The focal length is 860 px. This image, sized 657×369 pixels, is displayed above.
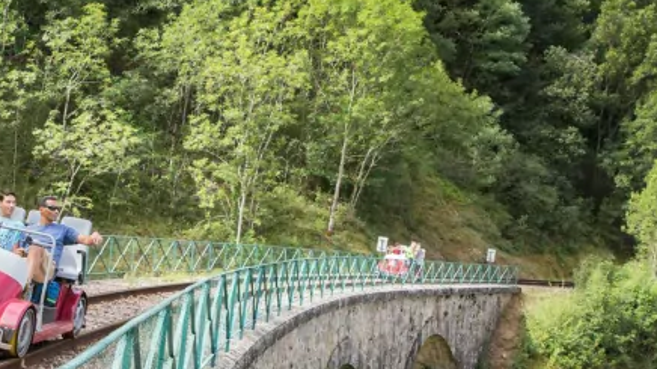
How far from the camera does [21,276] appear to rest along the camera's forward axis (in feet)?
25.7

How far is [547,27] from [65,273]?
4557 cm

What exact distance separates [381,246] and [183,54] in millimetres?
10612

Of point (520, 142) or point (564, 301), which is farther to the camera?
point (520, 142)

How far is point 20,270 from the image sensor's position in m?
7.81

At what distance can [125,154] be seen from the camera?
2684cm

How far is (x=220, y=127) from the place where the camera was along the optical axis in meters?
29.3

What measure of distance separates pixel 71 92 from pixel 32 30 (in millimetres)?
3300

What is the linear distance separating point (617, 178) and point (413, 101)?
1839cm

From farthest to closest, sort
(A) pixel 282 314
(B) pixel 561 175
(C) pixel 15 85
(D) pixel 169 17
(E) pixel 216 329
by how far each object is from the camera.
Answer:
(B) pixel 561 175, (D) pixel 169 17, (C) pixel 15 85, (A) pixel 282 314, (E) pixel 216 329

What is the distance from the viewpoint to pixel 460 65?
46.0m

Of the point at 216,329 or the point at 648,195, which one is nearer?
the point at 216,329

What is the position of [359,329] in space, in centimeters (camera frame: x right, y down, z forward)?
(52, 258, 1560)

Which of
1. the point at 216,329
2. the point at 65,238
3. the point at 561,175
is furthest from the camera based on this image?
the point at 561,175

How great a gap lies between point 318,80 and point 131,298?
1956cm

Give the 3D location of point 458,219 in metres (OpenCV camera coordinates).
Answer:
(5.91, 1.72, 42.73)

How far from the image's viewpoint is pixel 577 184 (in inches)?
1958

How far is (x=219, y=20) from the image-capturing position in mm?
29883

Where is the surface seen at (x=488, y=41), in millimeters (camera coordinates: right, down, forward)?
(7451, -6808, 45200)

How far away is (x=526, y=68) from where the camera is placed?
48629 millimetres

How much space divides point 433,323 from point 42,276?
1716 cm

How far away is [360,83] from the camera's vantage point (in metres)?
31.9

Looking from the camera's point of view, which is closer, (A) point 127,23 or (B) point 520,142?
(A) point 127,23
